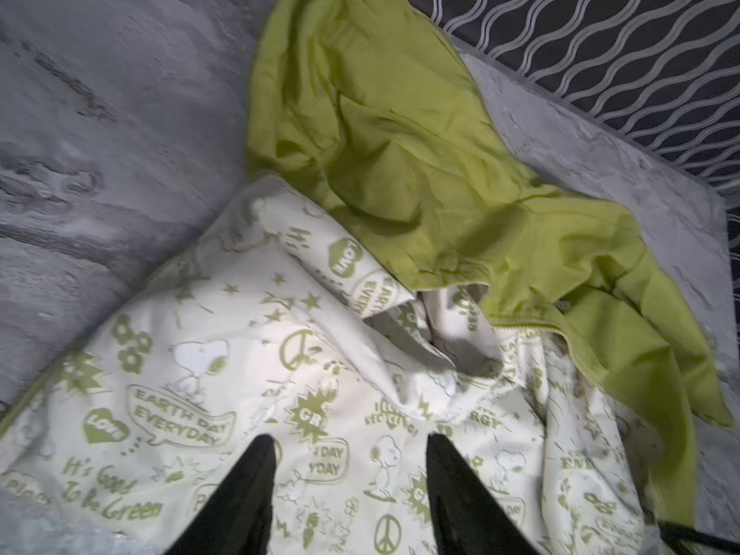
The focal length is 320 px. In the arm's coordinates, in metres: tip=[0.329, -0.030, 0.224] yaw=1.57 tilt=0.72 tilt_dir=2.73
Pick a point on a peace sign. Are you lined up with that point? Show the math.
Peace sign: pixel (387, 532)
Going straight down, the gripper lands at: (271, 375)
Gap right in the image: about 0.117 m
Gap up in the image: about -0.143 m
Image right, in the arm's axes = (cos(yaw), sin(yaw)) = (cos(1.57), sin(1.57)) = (0.001, 1.000)
Image up, in the arm's axes = (-sin(yaw), cos(yaw)) = (-1.000, 0.001)
Move = gap right * image right + gap up * image up = 0.117 * (0.001, 1.000) + (-0.143) * (-1.000, 0.001) = (0.143, 0.117) m
Target = tip + move = (0.329, -0.030) + (0.143, 0.117) = (0.472, 0.087) m
Length of the move = sqrt(0.143^2 + 0.117^2) = 0.185 m
Lined up (within 0.02 m)? 0.185 >= 0.02, so no
